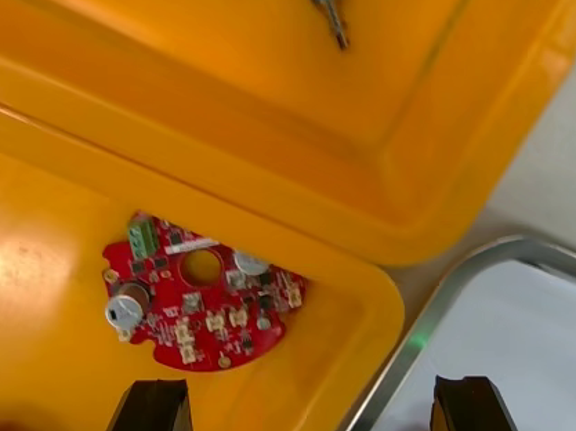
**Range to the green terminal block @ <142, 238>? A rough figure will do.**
That's 0.24m.

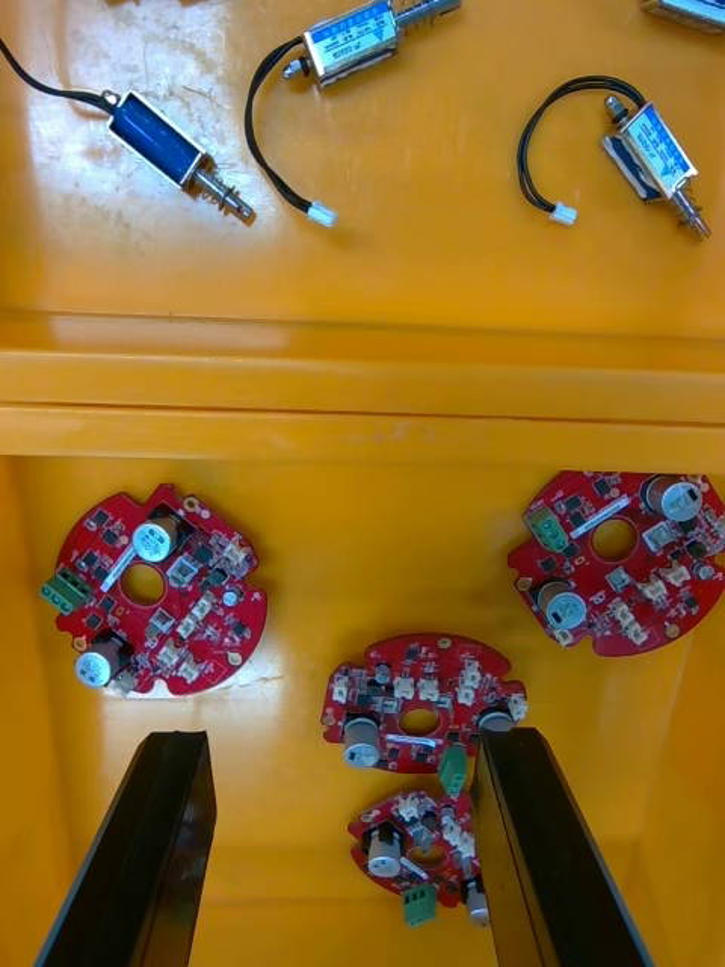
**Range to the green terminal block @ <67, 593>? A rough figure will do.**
That's 0.24m.

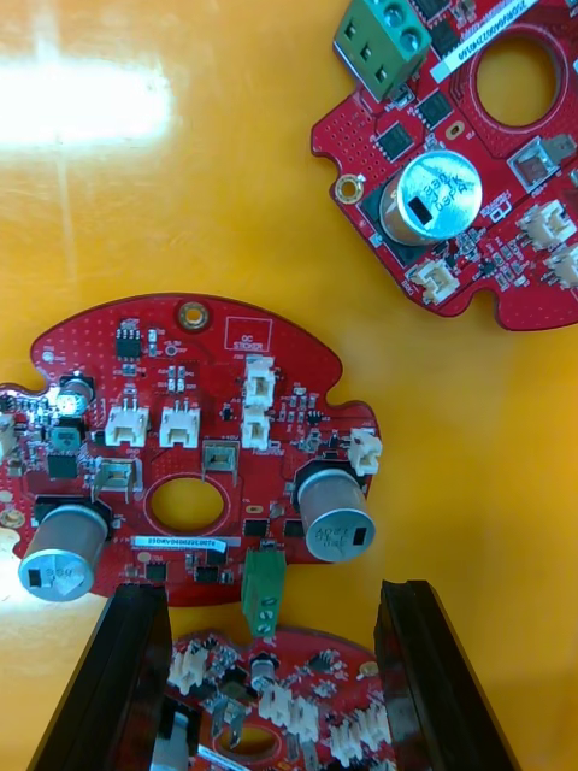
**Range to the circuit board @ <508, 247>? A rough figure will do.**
That's 0.10m.

